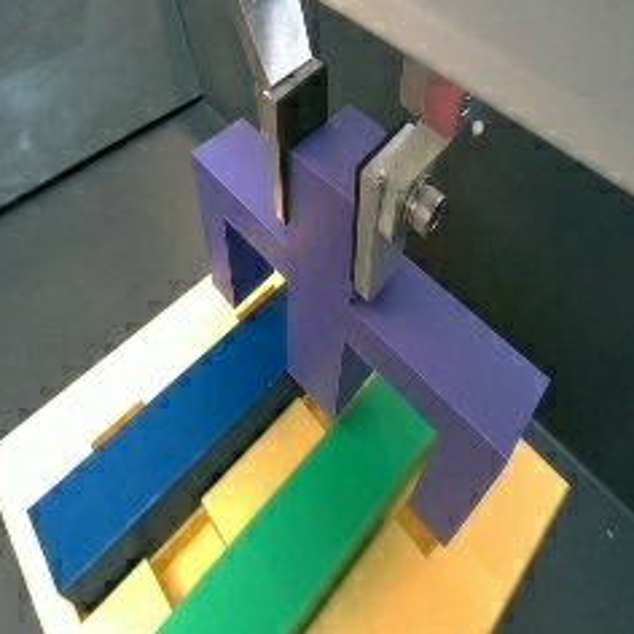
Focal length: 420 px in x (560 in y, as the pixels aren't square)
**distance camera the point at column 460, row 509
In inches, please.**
Its depth is about 6.1 inches.

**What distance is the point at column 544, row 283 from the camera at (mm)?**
About 278 millimeters.

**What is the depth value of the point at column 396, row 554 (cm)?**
About 20.8 centimeters.

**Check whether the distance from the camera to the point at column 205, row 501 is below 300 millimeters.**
Yes

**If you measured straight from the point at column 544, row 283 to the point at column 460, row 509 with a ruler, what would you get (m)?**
Just about 0.172 meters.

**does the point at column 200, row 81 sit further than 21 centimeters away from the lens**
Yes

